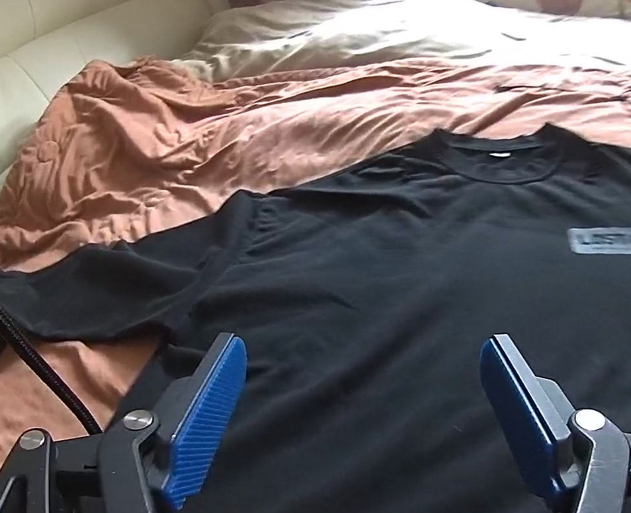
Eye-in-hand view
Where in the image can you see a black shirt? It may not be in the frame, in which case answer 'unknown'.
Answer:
(433, 318)
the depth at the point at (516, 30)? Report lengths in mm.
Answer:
721 mm
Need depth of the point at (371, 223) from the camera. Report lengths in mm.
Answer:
380 mm
